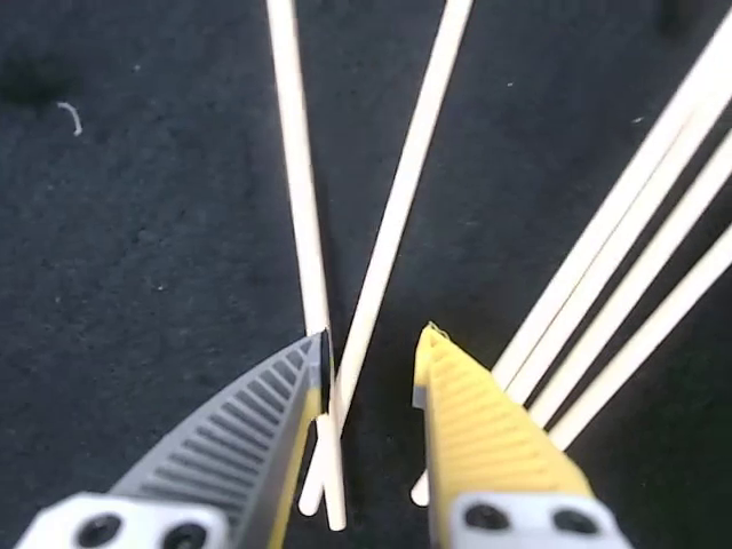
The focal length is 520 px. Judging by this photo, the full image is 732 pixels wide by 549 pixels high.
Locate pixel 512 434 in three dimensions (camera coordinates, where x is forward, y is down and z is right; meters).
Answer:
(0.093, 0.030, 0.029)

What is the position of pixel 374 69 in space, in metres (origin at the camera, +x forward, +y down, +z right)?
(0.125, -0.048, 0.005)

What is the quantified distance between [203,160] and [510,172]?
0.08 m

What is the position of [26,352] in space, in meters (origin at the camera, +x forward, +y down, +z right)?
(0.145, 0.024, -0.091)

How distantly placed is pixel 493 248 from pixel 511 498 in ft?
0.23

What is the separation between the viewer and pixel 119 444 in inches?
5.90

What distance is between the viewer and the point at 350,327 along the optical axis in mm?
140

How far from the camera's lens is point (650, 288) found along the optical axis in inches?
5.26

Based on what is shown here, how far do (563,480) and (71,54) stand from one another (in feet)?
0.46

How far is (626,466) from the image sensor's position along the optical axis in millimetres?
143

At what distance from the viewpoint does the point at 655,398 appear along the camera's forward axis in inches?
5.48

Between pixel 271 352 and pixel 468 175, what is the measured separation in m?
0.07

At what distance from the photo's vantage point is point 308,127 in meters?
0.13

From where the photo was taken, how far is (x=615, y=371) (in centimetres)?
13.7

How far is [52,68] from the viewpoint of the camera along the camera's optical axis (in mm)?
129

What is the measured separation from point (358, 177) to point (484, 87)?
0.04m

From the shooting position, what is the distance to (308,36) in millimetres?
125

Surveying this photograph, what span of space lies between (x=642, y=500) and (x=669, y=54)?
117mm
